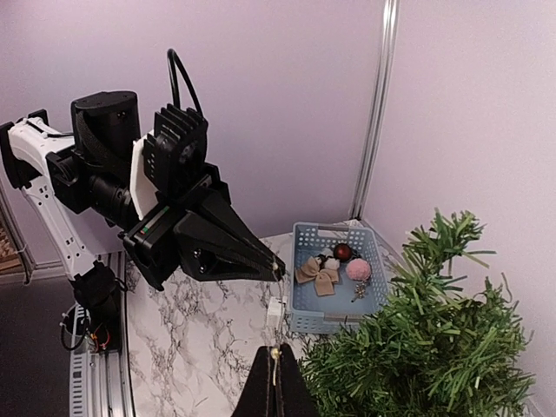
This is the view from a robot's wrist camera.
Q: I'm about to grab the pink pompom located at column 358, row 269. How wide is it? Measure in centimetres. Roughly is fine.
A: Looks like 6 cm.
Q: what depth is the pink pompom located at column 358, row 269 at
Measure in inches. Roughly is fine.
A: Approximately 27 in.
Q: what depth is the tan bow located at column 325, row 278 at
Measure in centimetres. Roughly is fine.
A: It's about 69 cm away.
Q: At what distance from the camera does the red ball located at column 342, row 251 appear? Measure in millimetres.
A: 744 mm, roughly.
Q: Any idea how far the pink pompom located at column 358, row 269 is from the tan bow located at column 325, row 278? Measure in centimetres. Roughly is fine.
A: Around 8 cm, point to point.
